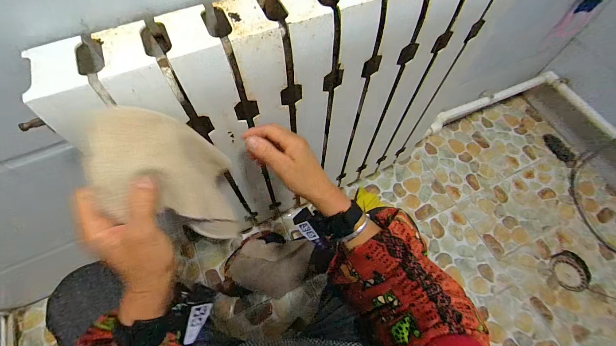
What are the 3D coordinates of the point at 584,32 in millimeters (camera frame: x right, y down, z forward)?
(871, -443, 861)

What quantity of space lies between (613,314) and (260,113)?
4.250 ft

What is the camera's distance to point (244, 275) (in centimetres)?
84.8

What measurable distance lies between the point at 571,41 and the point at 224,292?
55.25 inches

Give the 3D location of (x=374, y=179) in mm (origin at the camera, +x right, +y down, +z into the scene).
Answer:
(247, 24, 1015)

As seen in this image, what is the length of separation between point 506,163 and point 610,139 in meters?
0.33

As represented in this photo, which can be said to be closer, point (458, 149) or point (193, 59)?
point (193, 59)

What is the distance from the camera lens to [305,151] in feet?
1.21

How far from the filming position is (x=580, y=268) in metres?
0.95

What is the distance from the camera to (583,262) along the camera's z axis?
0.96 meters

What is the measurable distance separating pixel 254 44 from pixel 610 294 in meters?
1.36

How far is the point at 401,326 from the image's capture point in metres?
0.34

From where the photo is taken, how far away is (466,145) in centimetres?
108.6

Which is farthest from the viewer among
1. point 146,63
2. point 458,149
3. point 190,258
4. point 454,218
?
point 458,149

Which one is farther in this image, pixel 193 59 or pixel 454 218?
pixel 454 218

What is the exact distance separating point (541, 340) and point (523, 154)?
662 millimetres

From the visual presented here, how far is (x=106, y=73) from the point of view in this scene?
27.9cm

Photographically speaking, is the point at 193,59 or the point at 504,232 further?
the point at 504,232

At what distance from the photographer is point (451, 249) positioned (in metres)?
0.93

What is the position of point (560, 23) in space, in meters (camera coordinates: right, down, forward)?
(0.729, -0.431, 0.788)

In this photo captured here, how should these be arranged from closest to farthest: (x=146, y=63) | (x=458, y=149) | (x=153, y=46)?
1. (x=146, y=63)
2. (x=153, y=46)
3. (x=458, y=149)

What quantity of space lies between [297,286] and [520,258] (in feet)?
2.52

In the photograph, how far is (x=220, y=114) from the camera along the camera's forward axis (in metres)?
0.38
